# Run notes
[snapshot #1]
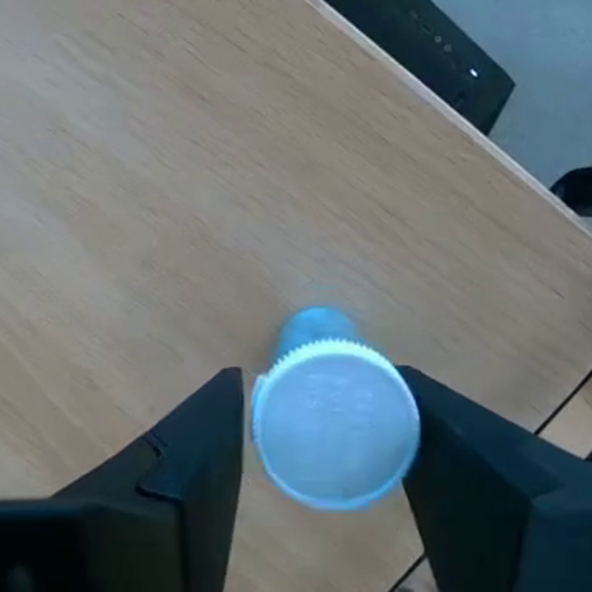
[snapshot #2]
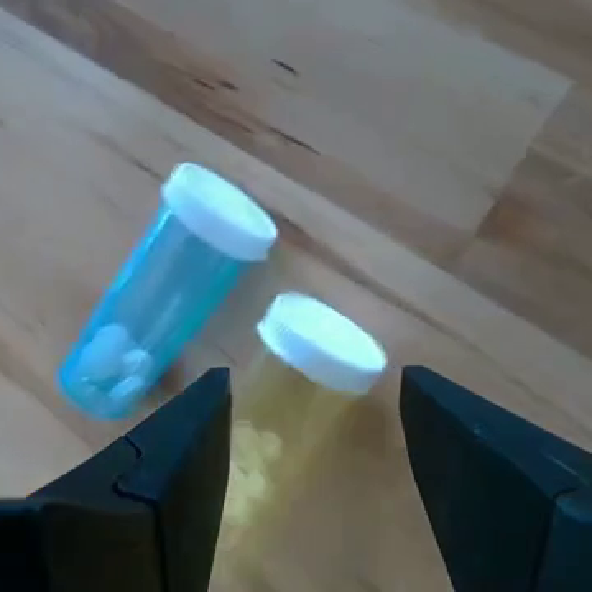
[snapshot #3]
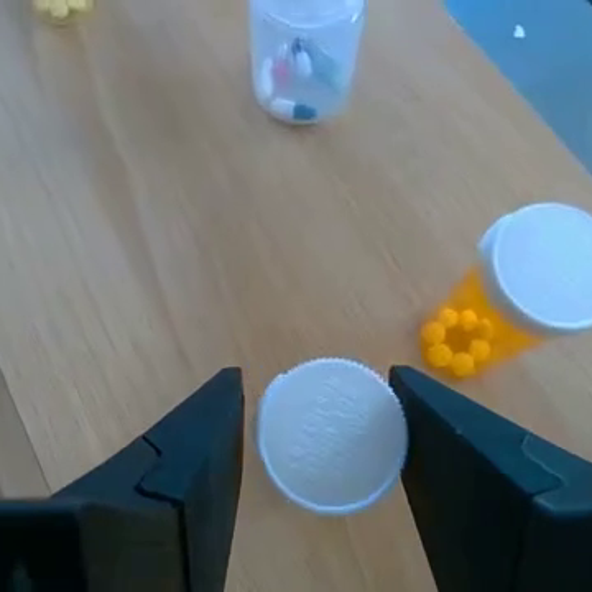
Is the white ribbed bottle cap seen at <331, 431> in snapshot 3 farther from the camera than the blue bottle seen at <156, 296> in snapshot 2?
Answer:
No
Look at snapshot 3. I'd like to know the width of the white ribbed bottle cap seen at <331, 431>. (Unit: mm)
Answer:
Around 26 mm
